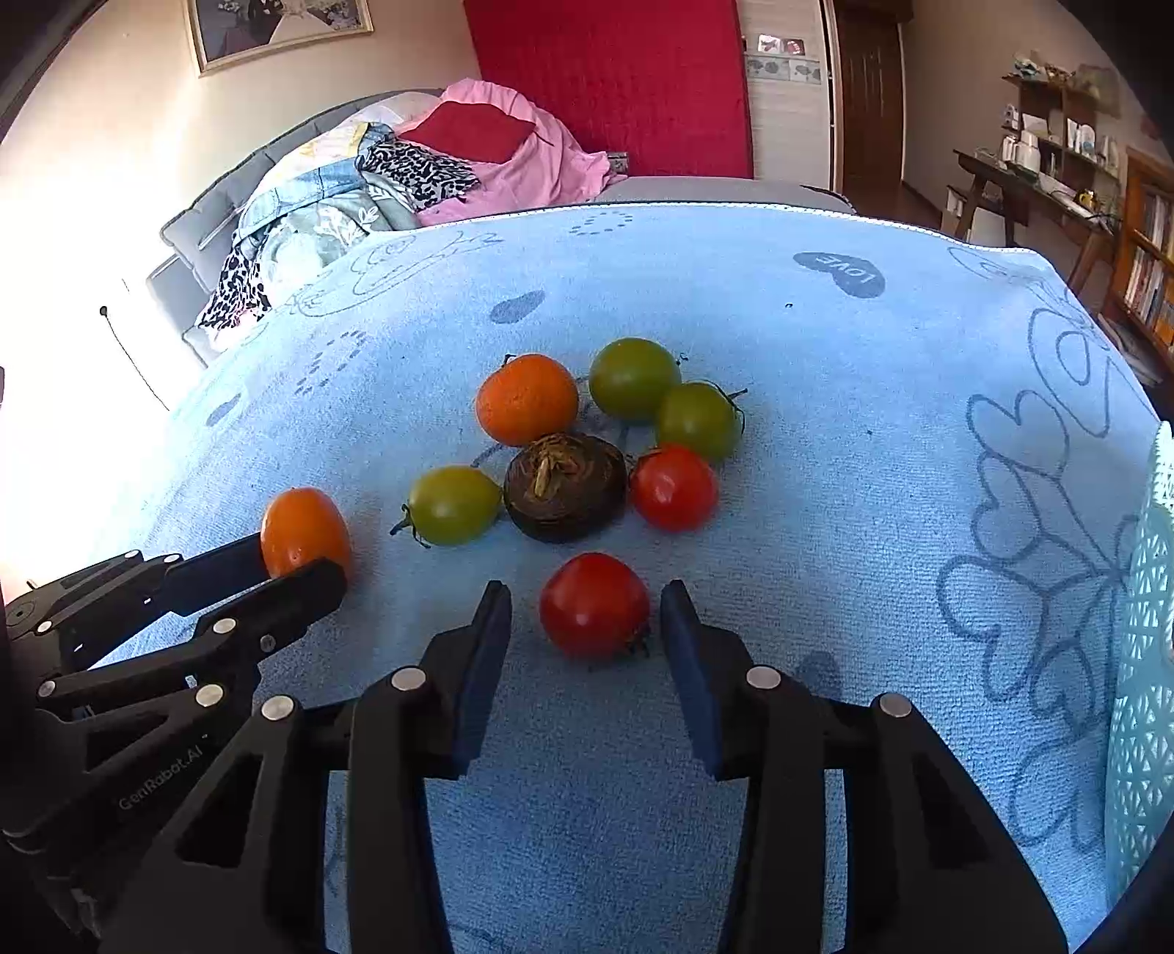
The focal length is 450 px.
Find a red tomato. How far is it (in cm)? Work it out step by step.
Position in the image: (593, 607)
Opposite edges: (557, 645), (631, 571)
Size in pixels = sqrt((631 - 557)^2 + (645 - 571)^2) = 105 px
Physical size: about 2.8 cm
Depth = focal length * physical size / size in pixels = 450 * 2.8 / 105 = 12.0 cm
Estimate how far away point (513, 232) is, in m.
0.366
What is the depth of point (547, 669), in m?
0.121
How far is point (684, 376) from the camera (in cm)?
19.3
